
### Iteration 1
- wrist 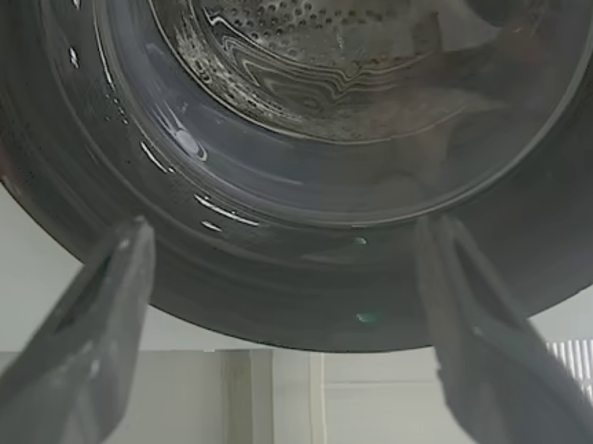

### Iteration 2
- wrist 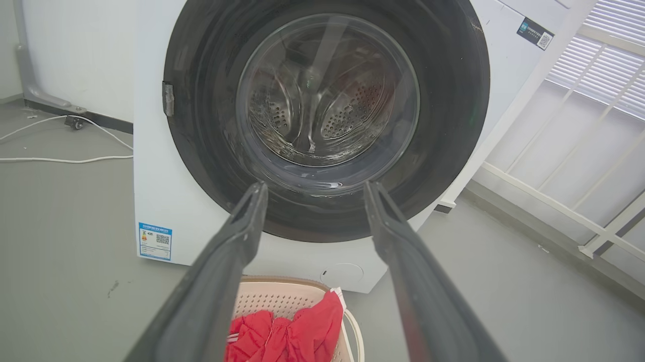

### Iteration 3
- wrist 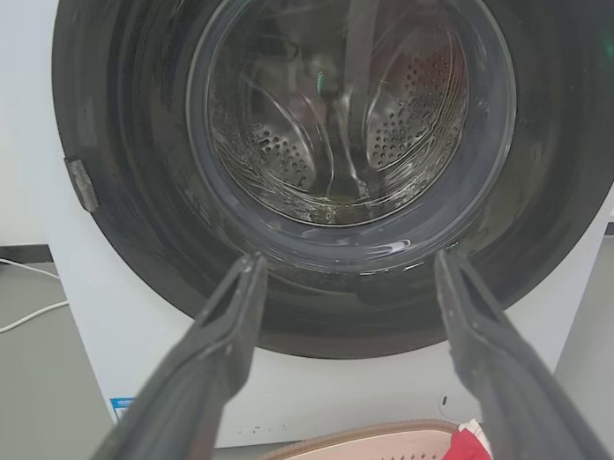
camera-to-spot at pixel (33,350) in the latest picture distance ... 34.5 inches.
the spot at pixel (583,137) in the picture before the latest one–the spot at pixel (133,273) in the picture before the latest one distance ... 81.5 inches.
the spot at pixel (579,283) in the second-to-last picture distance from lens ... 46.7 inches.
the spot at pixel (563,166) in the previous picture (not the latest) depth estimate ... 54.9 inches.
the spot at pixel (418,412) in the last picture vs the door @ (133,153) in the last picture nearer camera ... The door @ (133,153) in the last picture.
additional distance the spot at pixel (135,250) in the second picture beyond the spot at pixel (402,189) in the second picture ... 5.9 inches.
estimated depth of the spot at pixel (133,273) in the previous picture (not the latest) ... 22.2 inches.
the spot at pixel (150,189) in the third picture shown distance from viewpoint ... 16.3 inches.
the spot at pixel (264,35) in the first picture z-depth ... 19.1 inches.
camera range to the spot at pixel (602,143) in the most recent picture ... 14.2 inches.
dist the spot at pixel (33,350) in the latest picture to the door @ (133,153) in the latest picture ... 26.5 inches.
